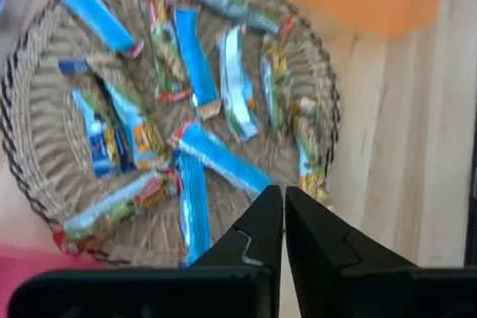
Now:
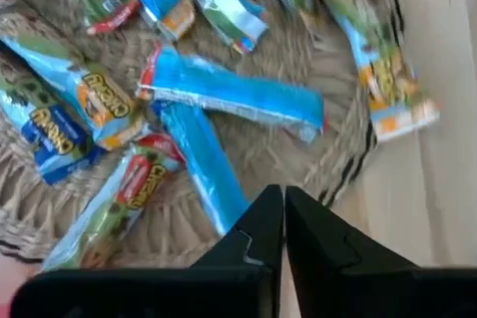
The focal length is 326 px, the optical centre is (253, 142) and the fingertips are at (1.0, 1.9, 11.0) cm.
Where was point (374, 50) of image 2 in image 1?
[310, 167]
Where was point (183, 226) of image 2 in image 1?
[162, 232]
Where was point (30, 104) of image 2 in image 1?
[105, 124]
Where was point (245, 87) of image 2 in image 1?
[233, 161]
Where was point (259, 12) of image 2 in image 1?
[255, 123]
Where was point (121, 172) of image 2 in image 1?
[141, 183]
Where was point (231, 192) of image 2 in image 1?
[202, 220]
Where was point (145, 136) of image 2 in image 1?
[165, 168]
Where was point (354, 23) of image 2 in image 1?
[304, 148]
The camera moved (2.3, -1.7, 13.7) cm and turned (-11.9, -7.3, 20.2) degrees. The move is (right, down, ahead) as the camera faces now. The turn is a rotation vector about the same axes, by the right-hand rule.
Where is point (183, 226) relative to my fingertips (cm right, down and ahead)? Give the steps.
Match in image 1: (162, 232)
Lens distortion: small
Corrected for the turn = (162, 232) rotated by (11.9, 7.3, -20.2) degrees = (230, 179)
Disparity in x = 230 − 183 = 47 px
Pixels from centre = 230 − 253 = -23 px
Depth = (focal length × move right − pixels from centre × move ahead) ÷ disparity = (326 × 2.3 − (-23) × 13.7) ÷ 47 = (749.8 − (-315.1)) ÷ 47 = 1064.9 ÷ 47 = 22.7 cm
Right of the camera = (x − centre x) × depth ÷ focal length = (183 − 253) × 22.7 ÷ 326 = -4.9 cm
Down from the camera = (y − centre y) × depth ÷ focal length = (226 − 142) × 22.7 ÷ 326 = 5.8 cm
From the fingertips = (right, down, depth) − fingertips = (-4.9, 5.8, 22.7) − (1.0, 1.9, 11.0) = (-5.9, 3.9, 11.7) cm
Would the fingertips close on that exact spot? no
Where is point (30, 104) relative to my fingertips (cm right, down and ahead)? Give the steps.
Match in image 1: (105, 124)
Lens distortion: small
Corrected for the turn = (105, 124) rotated by (11.9, 7.3, -20.2) degrees = (141, 103)
Disparity in x = 141 − 30 = 111 px
Pixels from centre = 141 − 253 = -112 px
Depth = (focal length × move right − pixels from centre × move ahead) ÷ disparity = (326 × 2.3 − (-112) × 13.7) ÷ 111 = (749.8 − (-1534.4)) ÷ 111 = 2284.2 ÷ 111 = 20.6 cm
Right of the camera ≈ -14.3 cm
Down from the camera ≈ -2.4 cm
From the fingertips = (right, down, depth) − fingertips = (-14.3, -2.4, 20.6) − (1.0, 1.9, 11.0) = (-15.3, -4.3, 9.6) cm
Would the fingertips close on that exact spot? no
